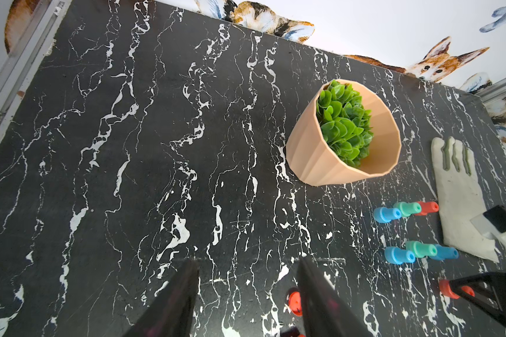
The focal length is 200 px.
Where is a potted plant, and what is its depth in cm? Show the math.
Location: (342, 147)
Opposite edges: (329, 82), (351, 181)
Span in pixels = sqrt((351 - 329)**2 + (181 - 82)**2) = 101 px
Physical span ~ 12.6 cm
Depth = focal length * physical span / span in pixels = 200 * 12.6 / 101 = 25.0 cm
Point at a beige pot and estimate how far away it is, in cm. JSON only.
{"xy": [315, 164], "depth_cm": 26.8}
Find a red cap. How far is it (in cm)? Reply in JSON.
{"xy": [429, 207], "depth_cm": 36.4}
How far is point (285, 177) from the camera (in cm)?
34.0
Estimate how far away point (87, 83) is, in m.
0.301
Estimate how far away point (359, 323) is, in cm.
5.8
